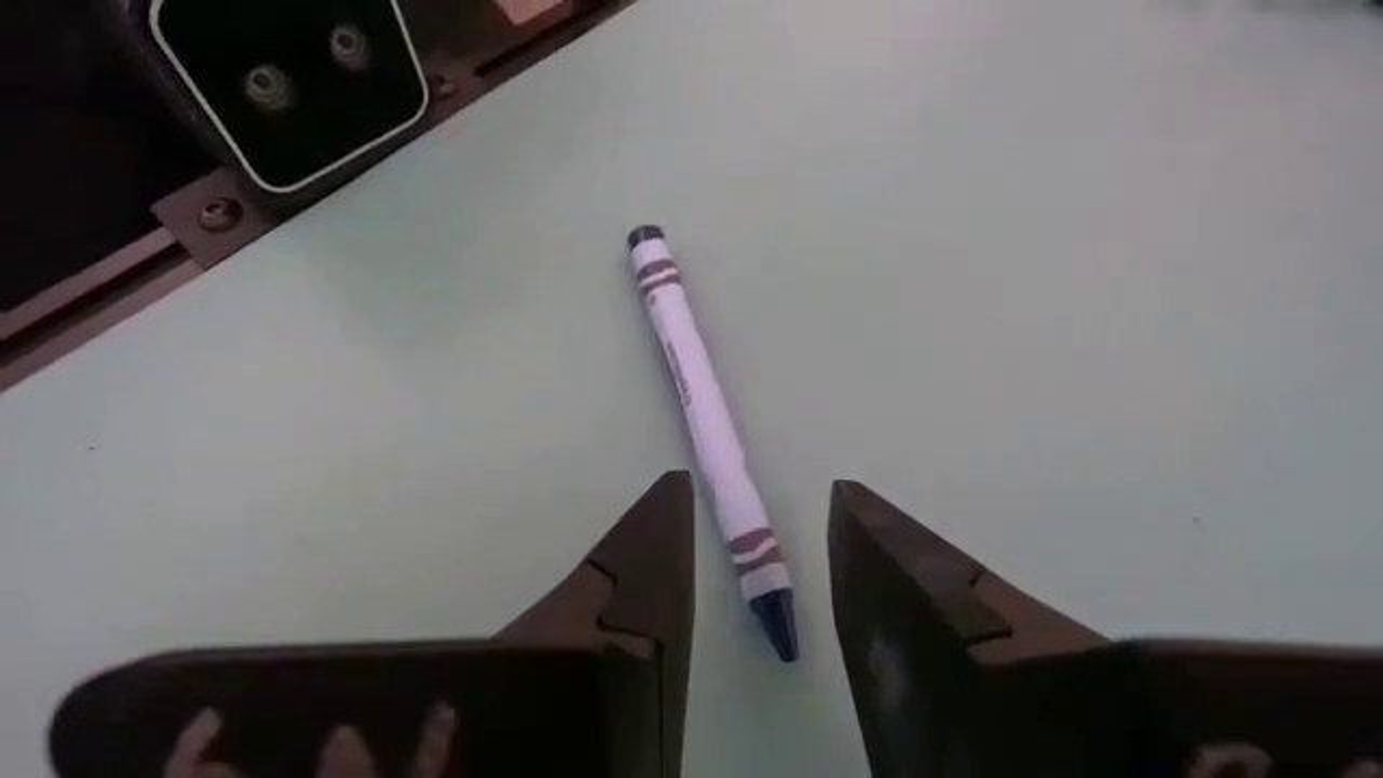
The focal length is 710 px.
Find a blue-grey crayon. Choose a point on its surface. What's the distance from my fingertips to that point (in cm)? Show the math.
Where the fingertips would meet: at (766, 511), depth ≈ 10.9 cm
Blue-grey crayon: at (712, 435), depth ≈ 13.5 cm
Ahead = object depth - fingertip depth = 13.5 - 10.9 = 2.6 cm
Right of the fingertips ≈ -0.8 cm
Down from the fingertips ≈ -1.0 cm
Distance = √(ahead² + right² + down²) = √(2.6² + (-0.8)² + (-1.0)²) = 2.9 cm
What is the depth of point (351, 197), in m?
0.155
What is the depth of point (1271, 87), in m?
0.196
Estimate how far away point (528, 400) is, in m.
0.137
